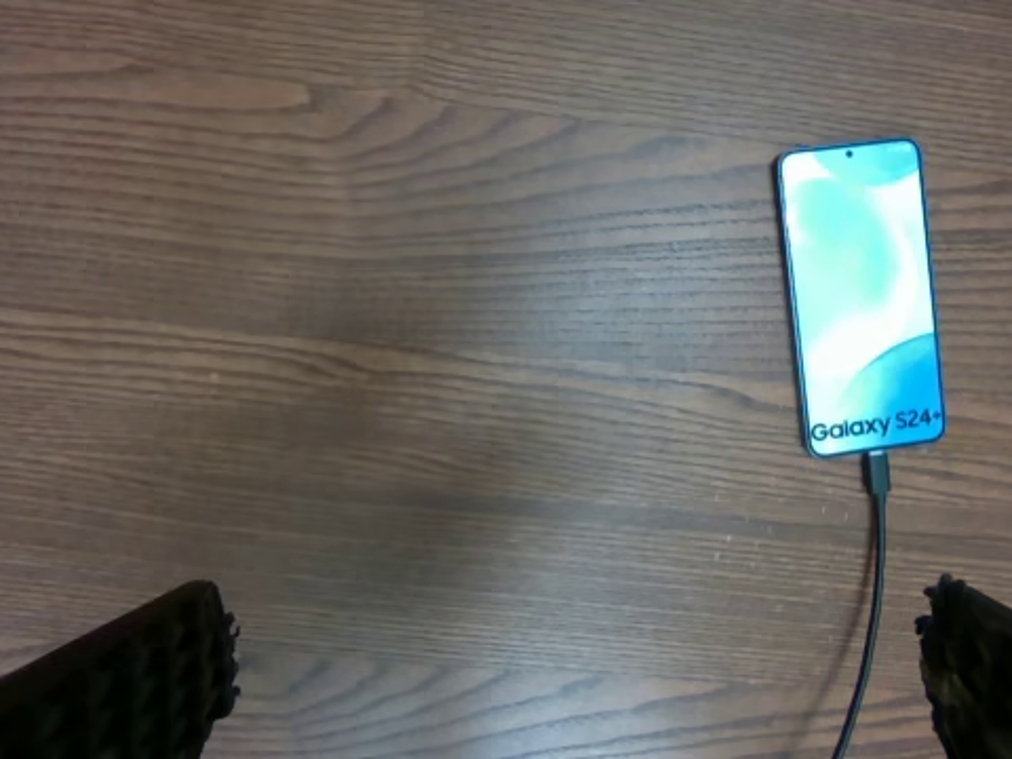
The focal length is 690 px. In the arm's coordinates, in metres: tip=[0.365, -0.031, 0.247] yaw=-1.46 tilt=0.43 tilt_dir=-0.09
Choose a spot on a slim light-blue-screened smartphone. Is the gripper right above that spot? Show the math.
Slim light-blue-screened smartphone: pixel (850, 186)
Spot straight below the gripper: (511, 427)
Error right in the picture ≈ 0.169 m
Error up in the picture ≈ 0.124 m
Picture right, in the arm's axes = (cos(yaw), sin(yaw)) = (cos(-1.46), sin(-1.46)) = (0.111, -0.994)
Picture up, in the arm's axes = (-sin(yaw), cos(yaw)) = (0.994, 0.111)
Move = error right × picture right + error up × picture up = 0.169 × (0.111, -0.994) + 0.124 × (0.994, 0.111) = (0.142, -0.154) m
Goal = tip + move = (0.365, -0.031) + (0.142, -0.154) = (0.507, -0.185) m
Length of the move = √(0.142² + (-0.154)²) = 0.209 m
Lined up (within 0.02 m)? 0.209 ≥ 0.02, so no
